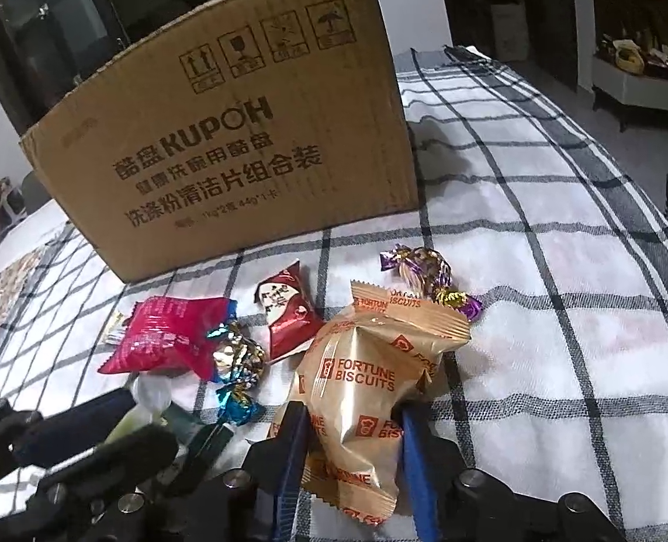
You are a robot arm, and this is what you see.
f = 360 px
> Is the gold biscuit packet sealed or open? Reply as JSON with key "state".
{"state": "sealed"}
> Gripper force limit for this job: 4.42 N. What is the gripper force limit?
The gripper force limit is 4.42 N.
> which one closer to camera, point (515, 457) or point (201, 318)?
point (515, 457)
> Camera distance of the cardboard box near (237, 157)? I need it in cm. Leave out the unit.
18.6
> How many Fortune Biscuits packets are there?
There is one Fortune Biscuits packet.
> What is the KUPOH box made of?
The KUPOH box seems to be made of cardboard.
